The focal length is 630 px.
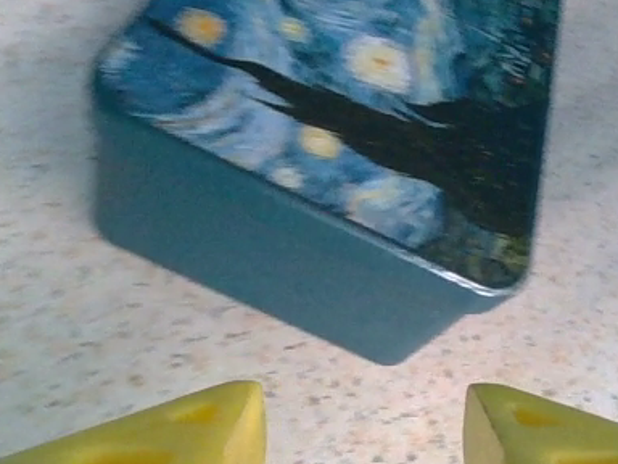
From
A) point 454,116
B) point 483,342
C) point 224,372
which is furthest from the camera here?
point 483,342

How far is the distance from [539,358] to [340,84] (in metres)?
0.143

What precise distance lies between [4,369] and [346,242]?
0.109m

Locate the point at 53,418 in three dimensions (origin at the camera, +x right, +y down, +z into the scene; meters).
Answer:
(-0.073, 0.053, 0.191)

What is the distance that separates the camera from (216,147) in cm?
15.9

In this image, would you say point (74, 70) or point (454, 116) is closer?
point (454, 116)

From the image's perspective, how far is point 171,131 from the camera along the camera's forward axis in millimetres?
157

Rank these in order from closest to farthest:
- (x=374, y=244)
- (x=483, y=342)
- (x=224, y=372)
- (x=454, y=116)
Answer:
(x=374, y=244)
(x=454, y=116)
(x=224, y=372)
(x=483, y=342)

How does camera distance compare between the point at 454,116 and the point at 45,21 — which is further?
the point at 45,21

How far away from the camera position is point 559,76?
341 millimetres

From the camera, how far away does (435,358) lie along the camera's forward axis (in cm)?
23.6

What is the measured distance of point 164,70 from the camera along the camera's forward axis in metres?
0.165

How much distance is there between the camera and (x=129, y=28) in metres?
0.168

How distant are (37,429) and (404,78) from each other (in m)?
0.149

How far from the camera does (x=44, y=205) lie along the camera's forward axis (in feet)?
0.717

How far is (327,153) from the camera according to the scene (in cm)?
16.8

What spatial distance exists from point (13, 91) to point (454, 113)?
16.1 cm

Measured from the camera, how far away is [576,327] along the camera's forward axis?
26.2cm

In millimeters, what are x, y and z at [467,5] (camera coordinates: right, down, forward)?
(58, -82, 219)

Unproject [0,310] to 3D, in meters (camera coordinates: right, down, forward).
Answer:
(-0.094, 0.023, 0.200)

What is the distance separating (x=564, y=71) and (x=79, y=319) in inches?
11.24

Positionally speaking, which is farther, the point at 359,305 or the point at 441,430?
the point at 441,430

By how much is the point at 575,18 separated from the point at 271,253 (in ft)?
0.974
